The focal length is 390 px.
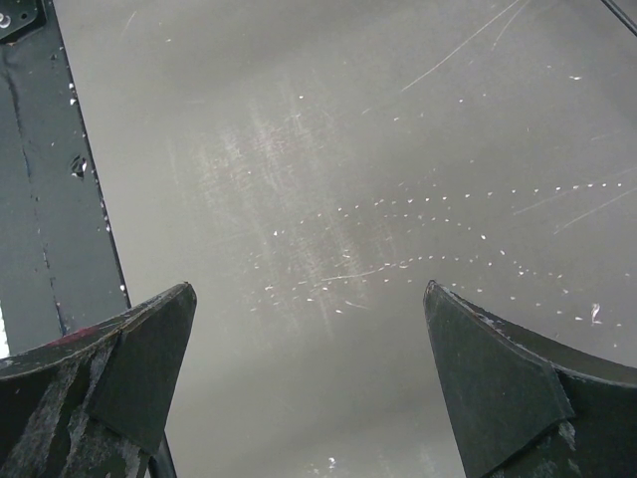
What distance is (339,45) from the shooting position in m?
0.312

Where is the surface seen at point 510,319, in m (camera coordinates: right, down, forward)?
(0.126, 0.050, 0.254)

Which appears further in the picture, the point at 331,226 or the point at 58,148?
the point at 58,148

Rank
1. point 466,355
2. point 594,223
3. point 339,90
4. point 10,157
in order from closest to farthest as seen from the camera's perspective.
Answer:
point 466,355
point 594,223
point 339,90
point 10,157

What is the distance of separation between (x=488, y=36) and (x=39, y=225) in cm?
40.0

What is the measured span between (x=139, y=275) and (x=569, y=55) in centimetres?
36.2

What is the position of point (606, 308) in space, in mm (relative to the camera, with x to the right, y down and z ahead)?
(182, 42, 243)

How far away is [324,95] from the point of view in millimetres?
307

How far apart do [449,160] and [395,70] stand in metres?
0.084

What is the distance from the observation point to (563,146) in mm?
264

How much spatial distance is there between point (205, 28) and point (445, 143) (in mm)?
233

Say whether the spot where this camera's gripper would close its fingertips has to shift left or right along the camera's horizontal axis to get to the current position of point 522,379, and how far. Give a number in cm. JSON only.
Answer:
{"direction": "right", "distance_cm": 4.6}

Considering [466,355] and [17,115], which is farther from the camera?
[17,115]

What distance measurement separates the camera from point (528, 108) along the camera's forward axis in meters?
0.273

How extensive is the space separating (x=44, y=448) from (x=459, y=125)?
0.287 m

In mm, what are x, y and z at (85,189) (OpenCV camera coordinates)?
(-204, -46, 338)

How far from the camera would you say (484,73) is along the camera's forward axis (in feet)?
0.930

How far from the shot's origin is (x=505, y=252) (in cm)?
26.1

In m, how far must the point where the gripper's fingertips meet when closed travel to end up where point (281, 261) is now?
0.146

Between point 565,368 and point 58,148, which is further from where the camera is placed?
point 58,148

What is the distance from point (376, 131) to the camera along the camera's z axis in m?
0.294

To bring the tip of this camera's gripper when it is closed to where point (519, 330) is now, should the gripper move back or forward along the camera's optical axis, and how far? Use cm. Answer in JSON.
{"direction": "back", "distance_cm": 4.9}

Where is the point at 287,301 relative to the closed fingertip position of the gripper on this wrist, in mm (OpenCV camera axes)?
(-19, 23, 138)

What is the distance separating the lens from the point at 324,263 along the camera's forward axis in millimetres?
286

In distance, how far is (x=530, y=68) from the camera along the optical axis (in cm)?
27.7

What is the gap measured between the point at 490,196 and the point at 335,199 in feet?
0.355

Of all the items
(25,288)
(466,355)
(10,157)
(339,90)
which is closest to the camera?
(466,355)
